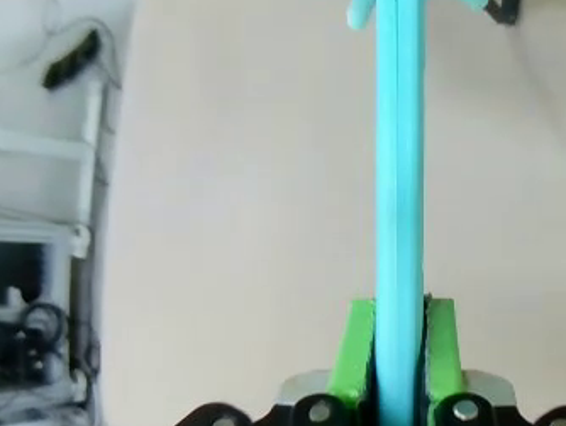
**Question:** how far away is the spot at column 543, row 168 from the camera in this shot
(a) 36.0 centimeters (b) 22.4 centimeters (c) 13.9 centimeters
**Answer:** a

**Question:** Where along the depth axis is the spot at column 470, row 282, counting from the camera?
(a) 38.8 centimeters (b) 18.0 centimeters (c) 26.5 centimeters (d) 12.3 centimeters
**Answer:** a

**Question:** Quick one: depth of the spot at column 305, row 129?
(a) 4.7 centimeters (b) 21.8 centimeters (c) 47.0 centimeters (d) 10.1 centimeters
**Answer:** c

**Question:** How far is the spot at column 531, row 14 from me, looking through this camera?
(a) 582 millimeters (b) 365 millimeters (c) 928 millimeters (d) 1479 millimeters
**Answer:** b

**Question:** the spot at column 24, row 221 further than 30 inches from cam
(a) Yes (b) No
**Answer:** a

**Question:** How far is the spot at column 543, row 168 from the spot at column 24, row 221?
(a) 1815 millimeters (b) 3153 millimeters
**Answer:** a

